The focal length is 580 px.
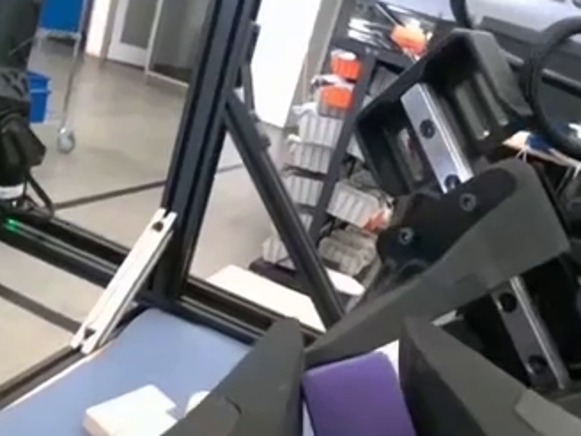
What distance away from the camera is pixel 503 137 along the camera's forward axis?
6.85 inches

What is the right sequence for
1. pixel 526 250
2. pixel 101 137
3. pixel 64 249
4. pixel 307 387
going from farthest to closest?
pixel 101 137
pixel 64 249
pixel 526 250
pixel 307 387

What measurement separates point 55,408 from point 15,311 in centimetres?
170.4

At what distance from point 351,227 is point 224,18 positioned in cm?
260.1

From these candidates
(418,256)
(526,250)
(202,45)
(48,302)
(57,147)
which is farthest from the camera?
(57,147)

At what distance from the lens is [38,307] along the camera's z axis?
77.38 inches

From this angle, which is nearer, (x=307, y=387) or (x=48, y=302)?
(x=307, y=387)

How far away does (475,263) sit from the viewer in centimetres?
14.9

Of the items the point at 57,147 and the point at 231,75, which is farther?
the point at 57,147

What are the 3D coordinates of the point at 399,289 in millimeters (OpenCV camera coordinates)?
(27, 18, 142)

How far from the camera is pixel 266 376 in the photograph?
3.03 inches

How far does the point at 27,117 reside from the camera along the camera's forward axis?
2.084ft

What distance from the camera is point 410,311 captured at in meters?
0.137

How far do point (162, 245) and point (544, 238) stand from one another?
42.5cm

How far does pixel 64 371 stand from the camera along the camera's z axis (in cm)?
44.2

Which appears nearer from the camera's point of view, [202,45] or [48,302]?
[202,45]

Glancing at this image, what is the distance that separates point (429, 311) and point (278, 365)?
69 mm

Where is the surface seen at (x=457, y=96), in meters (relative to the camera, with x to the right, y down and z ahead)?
(0.055, -0.040, 0.189)

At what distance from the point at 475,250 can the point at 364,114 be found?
7.9cm

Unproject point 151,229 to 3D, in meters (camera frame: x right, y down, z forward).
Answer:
(-0.130, 0.011, 0.533)

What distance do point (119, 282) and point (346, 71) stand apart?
80.49 inches

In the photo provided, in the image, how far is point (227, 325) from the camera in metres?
0.552

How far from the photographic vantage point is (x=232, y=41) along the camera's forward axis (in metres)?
0.473
